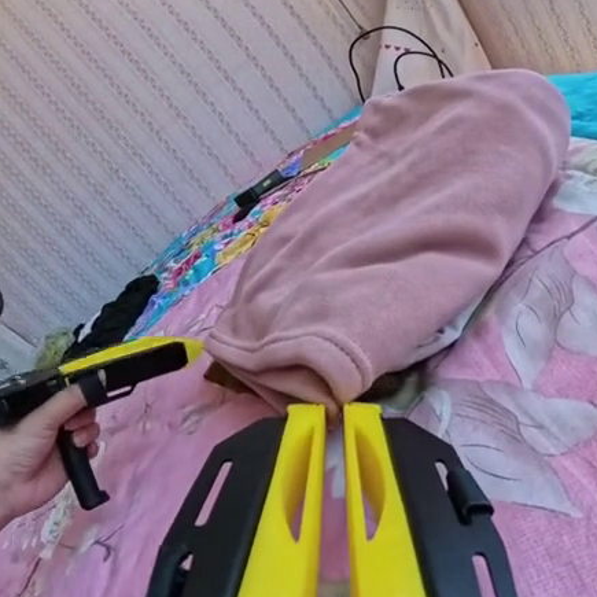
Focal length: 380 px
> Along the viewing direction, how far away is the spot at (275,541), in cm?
6.5
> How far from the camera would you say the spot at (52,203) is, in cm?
165.3
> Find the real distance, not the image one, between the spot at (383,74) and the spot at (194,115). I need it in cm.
77.2
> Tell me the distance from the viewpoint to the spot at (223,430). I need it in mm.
306
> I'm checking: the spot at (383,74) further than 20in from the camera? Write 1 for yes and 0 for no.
1
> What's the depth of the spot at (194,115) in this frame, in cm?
156.8
